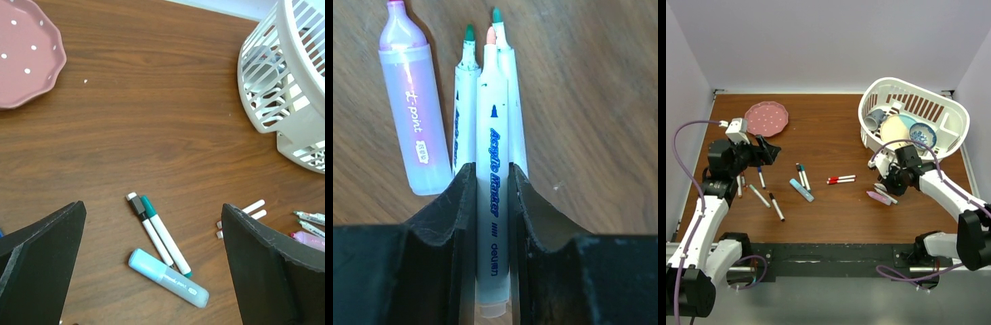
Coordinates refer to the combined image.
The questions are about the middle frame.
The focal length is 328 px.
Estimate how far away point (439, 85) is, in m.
0.166
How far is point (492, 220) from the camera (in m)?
0.121
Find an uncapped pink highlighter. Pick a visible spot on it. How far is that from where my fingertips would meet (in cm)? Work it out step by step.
Where the fingertips would meet: at (492, 170), depth ≈ 14.9 cm
Uncapped pink highlighter: at (413, 113), depth ≈ 15.8 cm
Forward = object depth − fingertip depth = 15.8 − 14.9 = 0.9 cm
Right of the fingertips ≈ -3.8 cm
Down from the fingertips ≈ -2.6 cm
Total distance = √(forward² + right² + down²) = √(0.9² + (-3.8)² + (-2.6)²) = 4.7 cm
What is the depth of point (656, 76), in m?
0.172
